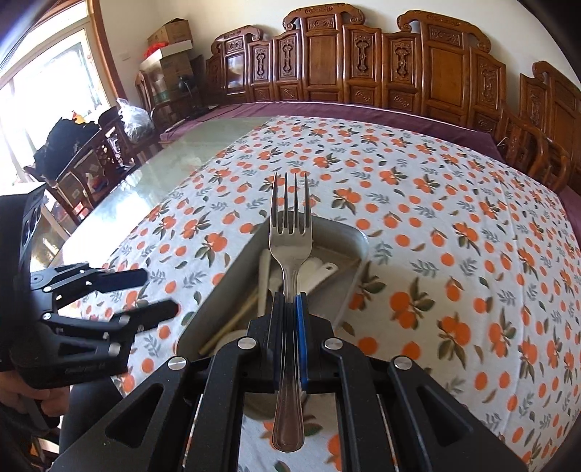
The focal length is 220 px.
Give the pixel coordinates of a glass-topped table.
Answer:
[174,152]

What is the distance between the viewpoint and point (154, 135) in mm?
1394

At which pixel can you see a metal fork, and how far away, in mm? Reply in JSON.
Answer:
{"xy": [290, 232], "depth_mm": 157}

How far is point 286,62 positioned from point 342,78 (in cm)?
40.2

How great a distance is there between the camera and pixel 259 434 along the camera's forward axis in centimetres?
15.7

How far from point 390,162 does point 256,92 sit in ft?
4.522

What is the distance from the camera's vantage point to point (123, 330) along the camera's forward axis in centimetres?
10.3

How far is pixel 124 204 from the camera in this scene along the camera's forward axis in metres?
0.492

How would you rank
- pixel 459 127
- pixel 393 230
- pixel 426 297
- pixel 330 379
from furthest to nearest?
pixel 459 127, pixel 393 230, pixel 426 297, pixel 330 379

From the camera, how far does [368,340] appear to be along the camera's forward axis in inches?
8.09

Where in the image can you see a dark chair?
[90,145]

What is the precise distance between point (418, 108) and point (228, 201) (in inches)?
44.01

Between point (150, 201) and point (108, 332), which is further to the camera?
point (150, 201)

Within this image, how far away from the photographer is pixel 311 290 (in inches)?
9.18

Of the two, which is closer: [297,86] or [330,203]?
[330,203]

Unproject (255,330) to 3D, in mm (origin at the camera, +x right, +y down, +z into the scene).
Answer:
(-15, 37, 92)

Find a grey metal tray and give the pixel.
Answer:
(354,272)

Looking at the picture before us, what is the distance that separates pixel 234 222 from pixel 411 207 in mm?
285

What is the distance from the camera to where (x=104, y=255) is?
0.369m

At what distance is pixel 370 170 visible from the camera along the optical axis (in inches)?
15.42

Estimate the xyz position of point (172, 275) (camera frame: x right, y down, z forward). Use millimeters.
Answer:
(-175, 45, 302)
